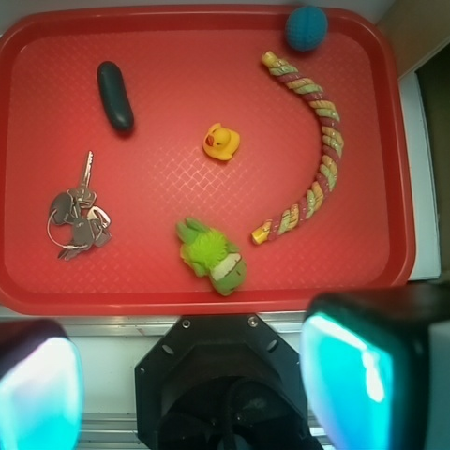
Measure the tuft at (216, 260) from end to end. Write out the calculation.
Physical span ≈ 7.3 cm
Endpoints: (177, 224), (241, 283)
Apparent span = sqrt((241 - 177)^2 + (283 - 224)^2) = 87 px
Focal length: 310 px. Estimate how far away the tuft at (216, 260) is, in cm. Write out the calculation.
Depth = focal length * physical span / apparent span = 310 * 7.3 / 87 = 26.0 cm
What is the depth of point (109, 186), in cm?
29.0
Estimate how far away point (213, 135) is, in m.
0.278
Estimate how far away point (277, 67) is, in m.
0.289
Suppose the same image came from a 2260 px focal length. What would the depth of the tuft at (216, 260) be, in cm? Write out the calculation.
Depth = focal length * physical span / apparent span = 2260 * 7.3 / 87 = 189.6 cm
